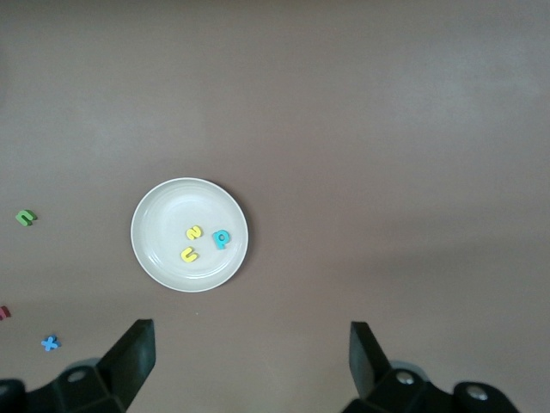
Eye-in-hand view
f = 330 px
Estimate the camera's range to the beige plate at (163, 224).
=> approx. 578 millimeters
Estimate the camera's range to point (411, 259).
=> approx. 593 millimeters
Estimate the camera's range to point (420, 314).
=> approx. 609 millimeters
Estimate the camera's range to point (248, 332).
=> approx. 614 millimeters
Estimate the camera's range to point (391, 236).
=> approx. 587 millimeters
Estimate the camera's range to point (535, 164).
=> approx. 570 millimeters
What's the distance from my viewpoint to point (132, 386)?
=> approx. 126 millimeters
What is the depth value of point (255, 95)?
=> approx. 552 millimeters
